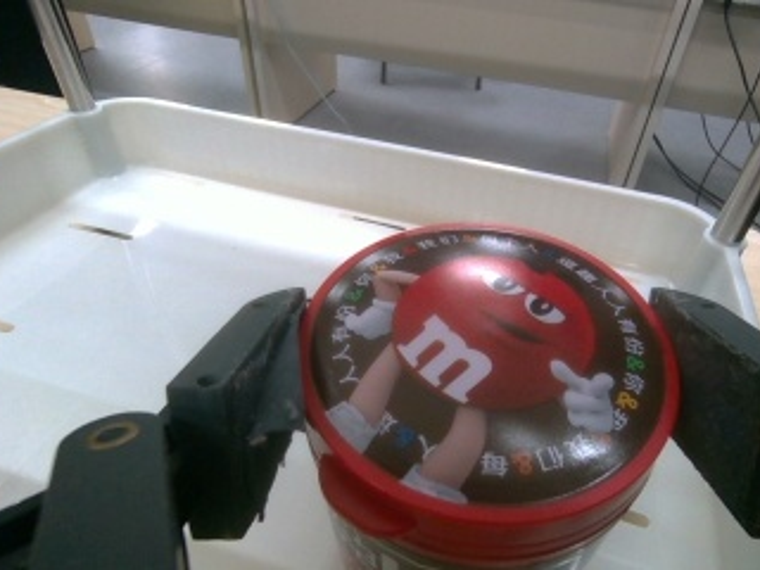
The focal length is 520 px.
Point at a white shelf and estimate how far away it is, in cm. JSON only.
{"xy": [105, 274], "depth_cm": 22.3}
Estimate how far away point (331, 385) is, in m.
0.077
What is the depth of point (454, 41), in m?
1.392
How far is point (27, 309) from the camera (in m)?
0.204
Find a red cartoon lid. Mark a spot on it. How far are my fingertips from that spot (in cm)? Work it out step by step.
Where the fingertips would meet: at (470, 315), depth ≈ 11.2 cm
Red cartoon lid: at (490, 381), depth ≈ 7.6 cm
Forward = object depth - fingertip depth = 7.6 - 11.2 = -3.6 cm
Right of the fingertips ≈ 0.0 cm
Down from the fingertips ≈ 0.8 cm
Distance = √(forward² + right² + down²) = √((-3.6)² + 0.0² + 0.8²) = 3.7 cm
